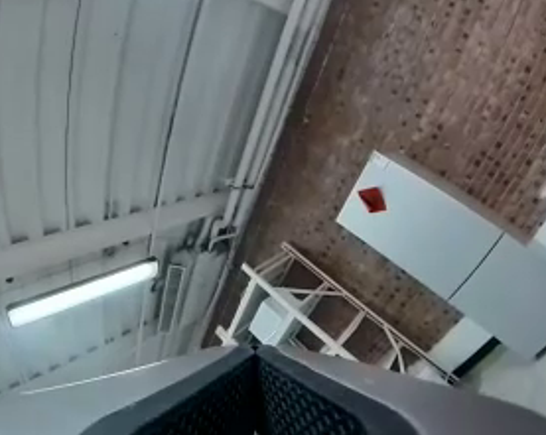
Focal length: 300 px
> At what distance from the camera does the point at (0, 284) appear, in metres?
1.621 m
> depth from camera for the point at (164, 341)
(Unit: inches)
154.4 in
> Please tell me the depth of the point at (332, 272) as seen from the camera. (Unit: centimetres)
268.3 cm
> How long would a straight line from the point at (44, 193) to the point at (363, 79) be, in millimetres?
2380 mm
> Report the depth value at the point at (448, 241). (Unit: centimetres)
149.0 cm
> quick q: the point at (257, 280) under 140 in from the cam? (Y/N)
Y
